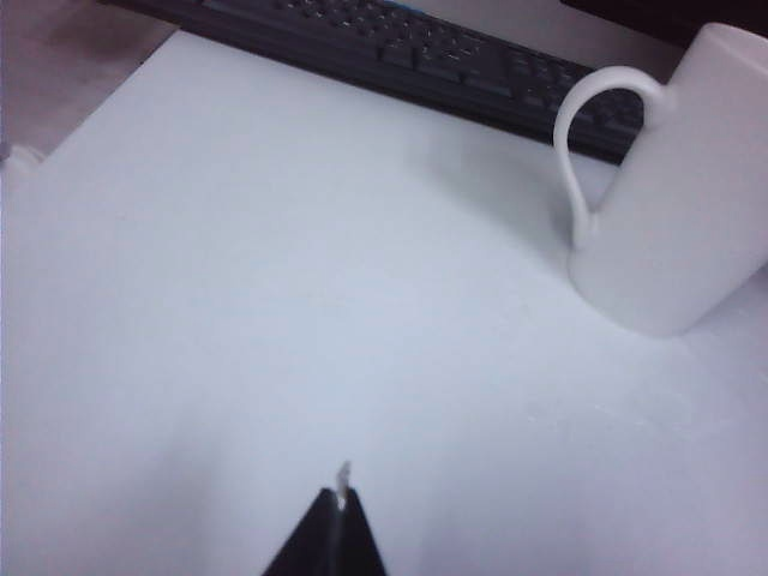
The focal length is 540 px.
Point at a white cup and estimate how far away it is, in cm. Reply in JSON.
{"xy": [684, 192], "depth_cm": 22.4}
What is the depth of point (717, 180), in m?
0.21
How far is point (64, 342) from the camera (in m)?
0.17
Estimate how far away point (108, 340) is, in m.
0.18
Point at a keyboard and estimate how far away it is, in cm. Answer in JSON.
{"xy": [396, 54], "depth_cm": 36.6}
